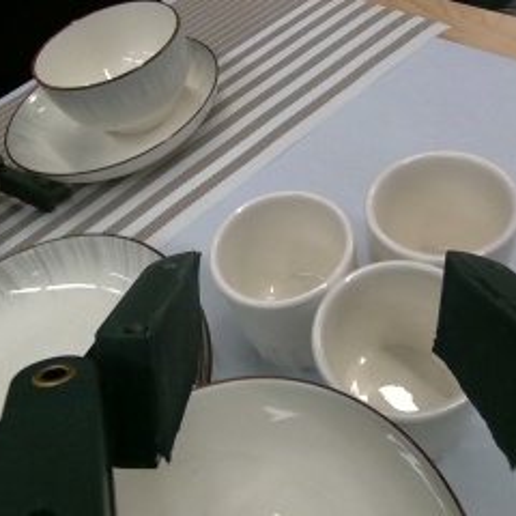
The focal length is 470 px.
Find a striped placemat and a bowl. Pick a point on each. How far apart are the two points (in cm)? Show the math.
Striped placemat: at (304, 52), depth ≈ 41.2 cm
Bowl: at (110, 65), depth ≈ 38.9 cm
Gap in the image plane ≈ 16.4 cm
Depth gap = 41.2 - 38.9 = 2.3 cm
Total distance = √(gap in the image plane² + depth gap²) = √(16.4² + 2.3²) = 16.6 cm
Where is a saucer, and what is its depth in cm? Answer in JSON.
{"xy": [63, 151], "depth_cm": 38.2}
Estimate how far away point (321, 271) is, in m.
0.254
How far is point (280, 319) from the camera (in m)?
0.188
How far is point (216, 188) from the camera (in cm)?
33.1
